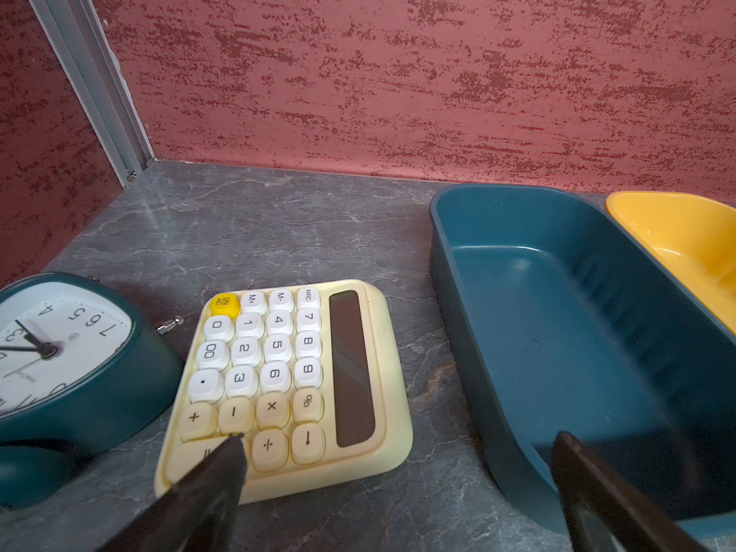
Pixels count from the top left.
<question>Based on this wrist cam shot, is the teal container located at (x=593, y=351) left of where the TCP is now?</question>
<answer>No</answer>
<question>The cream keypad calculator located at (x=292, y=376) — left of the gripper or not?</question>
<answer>Yes</answer>
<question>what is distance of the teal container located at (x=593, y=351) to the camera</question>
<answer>9.6 inches</answer>
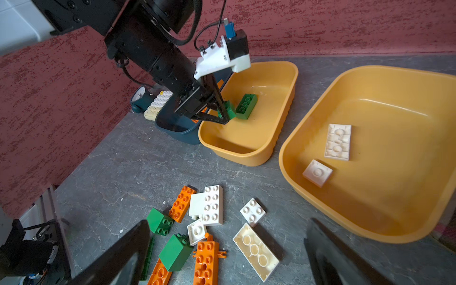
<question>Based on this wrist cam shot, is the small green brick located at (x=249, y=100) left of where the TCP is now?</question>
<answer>No</answer>
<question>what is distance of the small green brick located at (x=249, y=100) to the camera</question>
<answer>15.8 inches</answer>
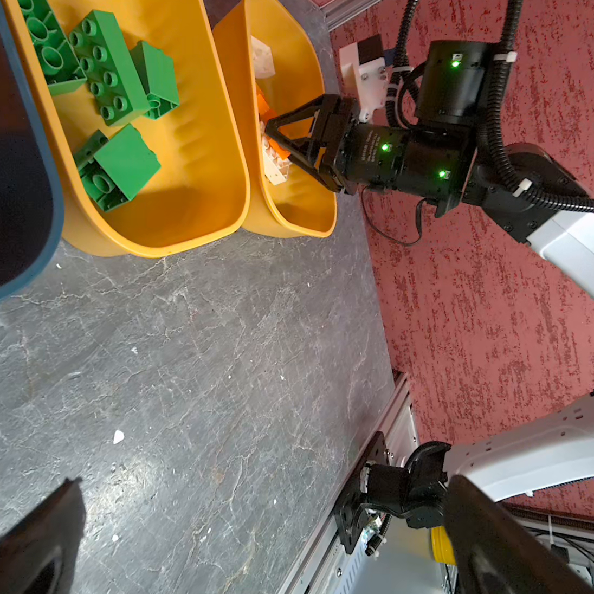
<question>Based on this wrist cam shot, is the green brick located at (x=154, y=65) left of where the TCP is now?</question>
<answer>Yes</answer>
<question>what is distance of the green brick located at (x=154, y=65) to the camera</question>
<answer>11.4 inches</answer>
